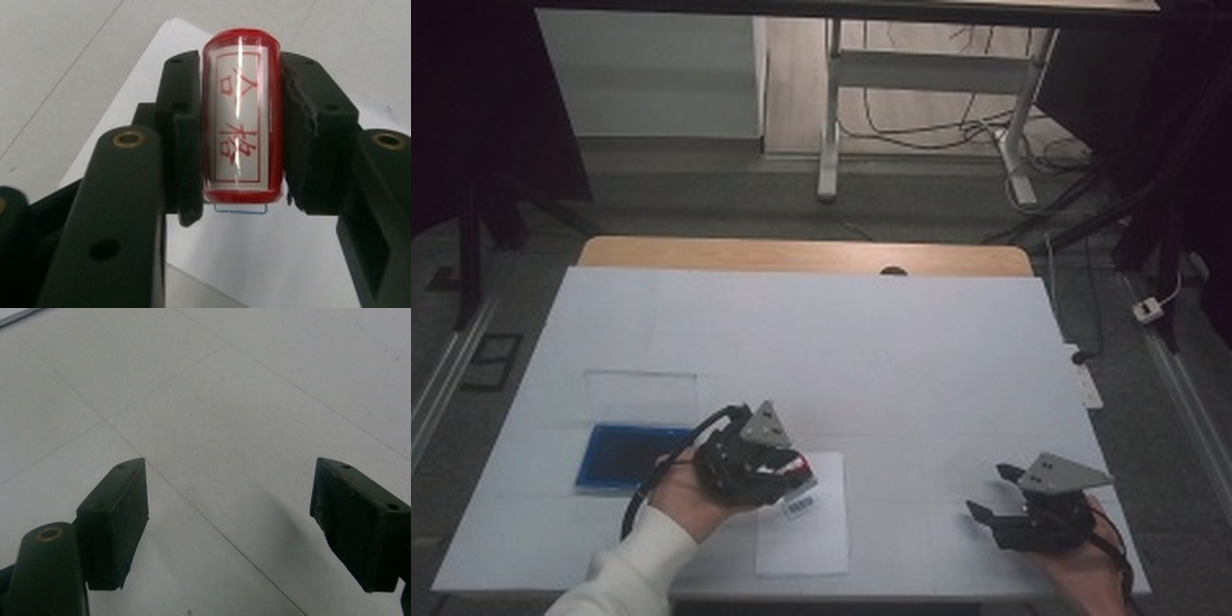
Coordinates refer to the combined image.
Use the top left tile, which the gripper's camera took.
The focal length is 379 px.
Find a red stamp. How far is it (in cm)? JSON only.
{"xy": [239, 120], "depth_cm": 10.1}
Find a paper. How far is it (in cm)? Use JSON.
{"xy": [297, 260], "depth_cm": 16.6}
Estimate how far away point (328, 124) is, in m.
0.081
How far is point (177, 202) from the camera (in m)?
0.091
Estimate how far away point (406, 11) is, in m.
0.216
